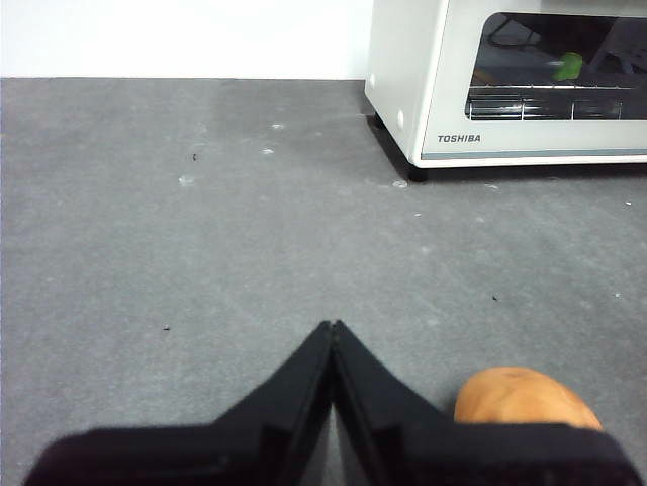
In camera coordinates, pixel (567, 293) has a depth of 0.34 metres.
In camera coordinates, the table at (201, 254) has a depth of 0.35 metres.
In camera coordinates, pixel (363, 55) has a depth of 0.74 metres.
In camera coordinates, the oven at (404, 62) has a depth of 0.44 metres.
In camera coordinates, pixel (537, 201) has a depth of 0.44 metres.
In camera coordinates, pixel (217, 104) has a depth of 0.61 metres.
